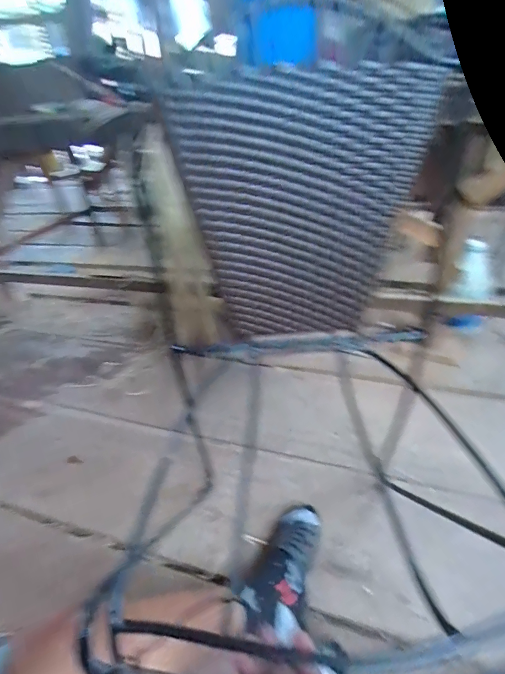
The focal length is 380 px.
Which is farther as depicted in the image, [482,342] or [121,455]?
[482,342]

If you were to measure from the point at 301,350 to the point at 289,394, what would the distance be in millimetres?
434

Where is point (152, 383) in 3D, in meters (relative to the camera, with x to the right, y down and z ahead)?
(-0.316, 0.147, 1.191)

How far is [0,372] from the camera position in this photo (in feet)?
4.412

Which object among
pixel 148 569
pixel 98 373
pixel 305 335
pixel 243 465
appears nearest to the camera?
pixel 305 335

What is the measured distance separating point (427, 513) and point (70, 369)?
1162mm

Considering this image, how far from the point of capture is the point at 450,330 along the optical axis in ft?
3.692

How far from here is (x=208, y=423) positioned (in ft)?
3.509

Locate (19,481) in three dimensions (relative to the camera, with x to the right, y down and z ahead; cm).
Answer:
(-59.1, 36.6, 95.5)

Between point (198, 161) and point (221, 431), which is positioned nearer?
point (198, 161)

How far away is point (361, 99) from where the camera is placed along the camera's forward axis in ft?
1.514

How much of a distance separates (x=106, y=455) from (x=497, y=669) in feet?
3.056

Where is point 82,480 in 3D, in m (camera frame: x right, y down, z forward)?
(-0.436, 0.368, 0.970)

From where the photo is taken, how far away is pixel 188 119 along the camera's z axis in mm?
474

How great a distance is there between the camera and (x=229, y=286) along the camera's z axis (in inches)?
21.81

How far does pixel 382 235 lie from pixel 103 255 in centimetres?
180.7

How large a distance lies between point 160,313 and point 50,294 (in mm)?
636

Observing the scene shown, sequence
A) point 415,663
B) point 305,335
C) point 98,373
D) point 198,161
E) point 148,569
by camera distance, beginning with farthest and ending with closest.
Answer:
1. point 98,373
2. point 148,569
3. point 305,335
4. point 198,161
5. point 415,663

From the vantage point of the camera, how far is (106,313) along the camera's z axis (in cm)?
156.3

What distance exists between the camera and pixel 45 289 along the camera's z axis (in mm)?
1746

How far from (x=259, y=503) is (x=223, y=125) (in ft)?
2.483

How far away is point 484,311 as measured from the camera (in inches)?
41.87

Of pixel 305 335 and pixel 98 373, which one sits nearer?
pixel 305 335
